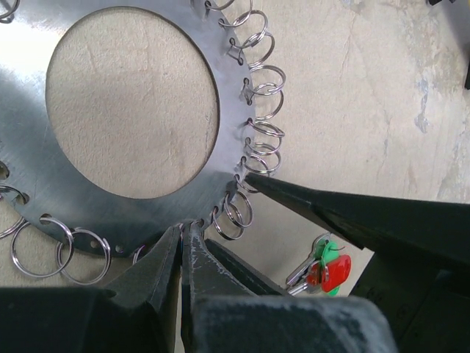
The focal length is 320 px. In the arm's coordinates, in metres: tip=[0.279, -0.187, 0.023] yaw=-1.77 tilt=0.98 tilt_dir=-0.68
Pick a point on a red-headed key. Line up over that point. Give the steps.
Red-headed key: pixel (334, 273)
Going straight down, the gripper lands at: (169, 229)
Offset right in the image ~ 0.140 m
Offset up in the image ~ -0.045 m
Image right, in the arm's axes = (cos(yaw), sin(yaw)) = (cos(-1.77), sin(-1.77)) = (-0.198, -0.980)
Image up, in the arm's axes = (-sin(yaw), cos(yaw)) = (0.980, -0.198)
Move = offset right * image right + offset up * image up = 0.140 * (-0.198, -0.980) + (-0.045) * (0.980, -0.198) = (-0.072, -0.128) m
New position = tip + move = (0.279, -0.187) + (-0.072, -0.128) = (0.207, -0.315) m
Distance to move = sqrt((-0.072)**2 + (-0.128)**2) = 0.147 m
Lined up already (within 0.02 m)? 0.147 >= 0.02, so no
